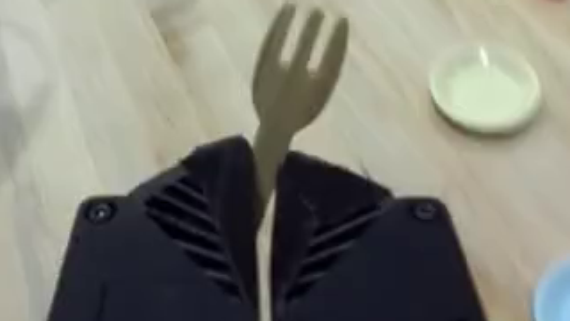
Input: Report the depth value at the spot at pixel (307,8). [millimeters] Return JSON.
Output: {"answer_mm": 568}
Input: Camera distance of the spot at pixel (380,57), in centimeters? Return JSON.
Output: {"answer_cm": 52.8}
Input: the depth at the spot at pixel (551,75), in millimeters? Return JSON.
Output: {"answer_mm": 501}
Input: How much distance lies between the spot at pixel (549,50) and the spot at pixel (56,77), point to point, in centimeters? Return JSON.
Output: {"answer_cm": 40.8}
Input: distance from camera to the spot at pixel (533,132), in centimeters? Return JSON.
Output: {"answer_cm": 47.5}
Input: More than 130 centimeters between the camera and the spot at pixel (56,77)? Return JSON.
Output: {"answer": false}
